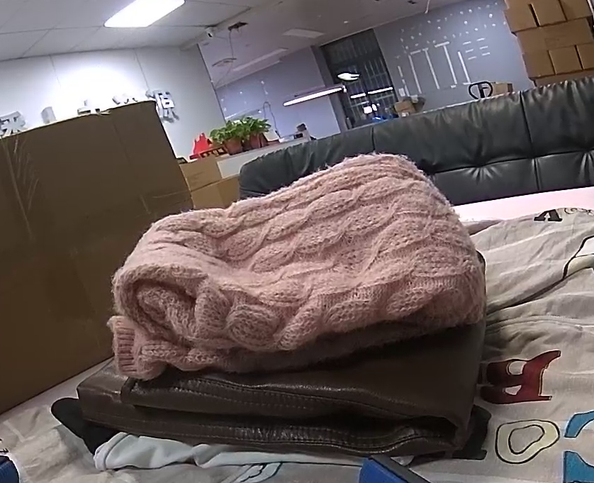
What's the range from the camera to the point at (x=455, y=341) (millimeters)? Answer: 247 mm.
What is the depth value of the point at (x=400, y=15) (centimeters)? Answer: 615.6 cm.
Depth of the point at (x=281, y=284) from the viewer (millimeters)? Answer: 263 mm.
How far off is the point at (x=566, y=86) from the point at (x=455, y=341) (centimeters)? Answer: 150.4 cm.
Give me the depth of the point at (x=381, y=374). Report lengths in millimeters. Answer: 233 mm.
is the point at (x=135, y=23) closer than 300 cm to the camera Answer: Nope.
